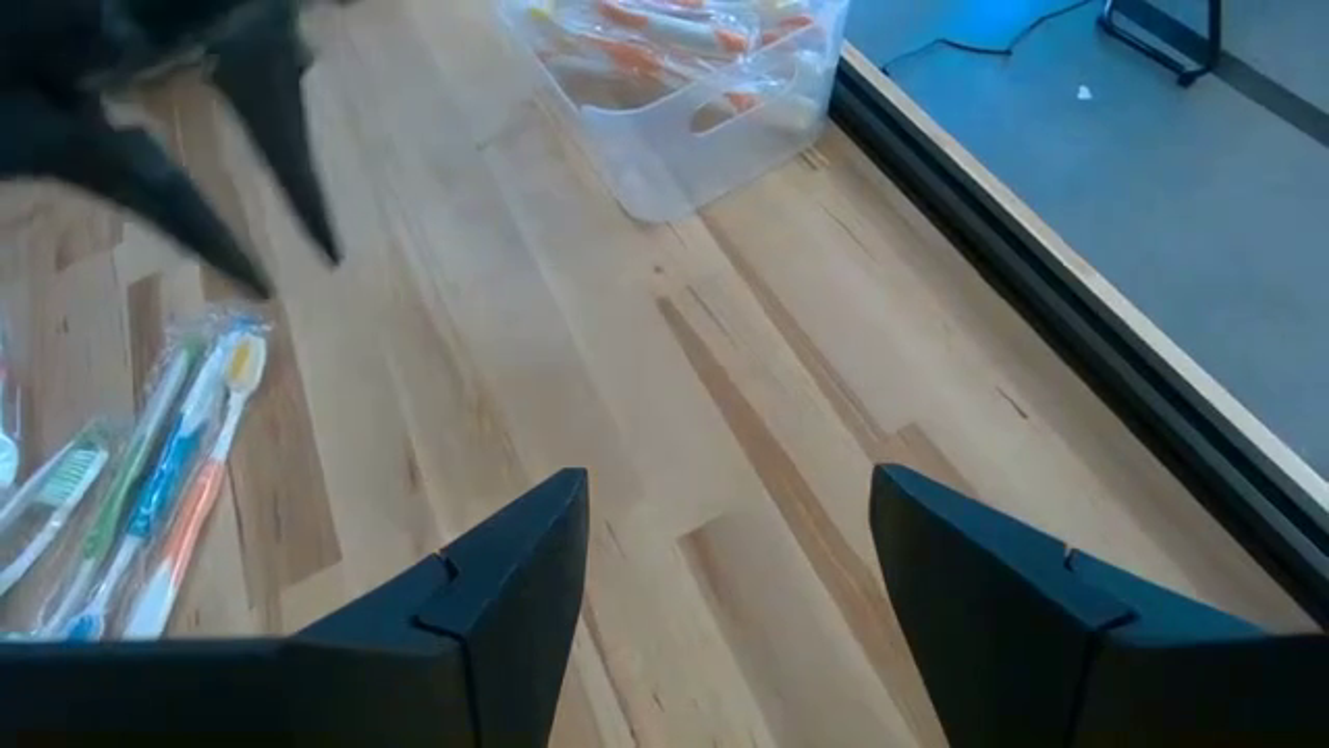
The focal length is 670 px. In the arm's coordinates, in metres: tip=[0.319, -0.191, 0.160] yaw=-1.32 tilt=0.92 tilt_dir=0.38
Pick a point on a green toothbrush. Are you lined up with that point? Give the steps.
Green toothbrush: at (98, 541)
Where the gripper would land if it went straight down: (779, 657)
Offset right in the picture ≈ -0.309 m
Offset up in the picture ≈ 0.053 m
Picture right, in the arm's axes = (cos(yaw), sin(yaw)) = (cos(-1.32), sin(-1.32)) = (0.248, -0.969)
Picture up, in the arm's axes = (-sin(yaw), cos(yaw)) = (0.969, 0.248)
Move = offset right × picture right + offset up × picture up = -0.309 × (0.248, -0.969) + 0.053 × (0.969, 0.248) = (-0.025, 0.313) m
Target = tip + move = (0.319, -0.191) + (-0.025, 0.313) = (0.294, 0.122) m
Length of the move = √((-0.025)² + 0.313²) = 0.314 m
Lined up (within 0.02 m)? 0.314 ≥ 0.02, so no
